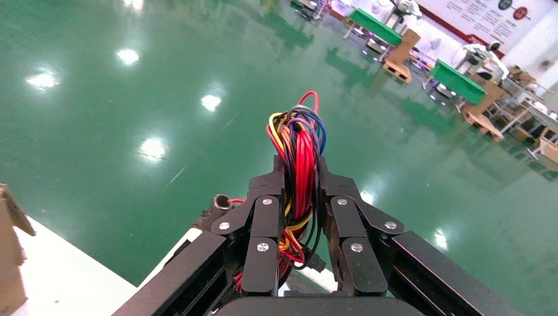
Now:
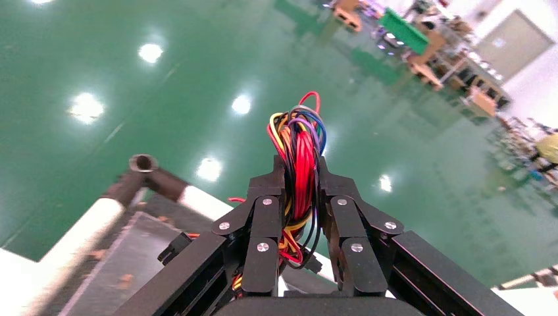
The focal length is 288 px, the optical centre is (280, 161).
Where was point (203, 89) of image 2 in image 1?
[258, 137]
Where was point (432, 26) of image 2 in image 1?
[489, 77]
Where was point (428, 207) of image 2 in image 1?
[492, 269]
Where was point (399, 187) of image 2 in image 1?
[456, 244]
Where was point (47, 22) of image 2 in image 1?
[137, 80]
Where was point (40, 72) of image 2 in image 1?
[127, 119]
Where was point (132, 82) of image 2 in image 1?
[198, 129]
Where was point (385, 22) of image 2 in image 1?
[436, 73]
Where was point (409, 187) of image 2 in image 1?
[468, 245]
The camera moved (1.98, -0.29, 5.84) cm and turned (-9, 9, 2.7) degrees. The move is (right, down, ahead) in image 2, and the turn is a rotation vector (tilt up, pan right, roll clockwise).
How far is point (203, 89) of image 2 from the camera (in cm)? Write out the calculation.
Same point in image 1: (258, 137)
Lens distortion: small
With the camera's turn undone = (258, 137) rotated by (9, -9, -2.7) degrees = (208, 91)
Disparity in x = 208 - 203 = 5 px, too small to triangulate
Depth by eye ≈ 189.5 cm
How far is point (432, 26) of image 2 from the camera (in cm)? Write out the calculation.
Same point in image 1: (489, 77)
Lens distortion: small
With the camera's turn undone = (489, 77) rotated by (9, -9, -2.7) degrees = (431, 27)
Disparity in x = 431 - 432 = -1 px, too small to triangulate
Depth by eye ≈ 578.7 cm
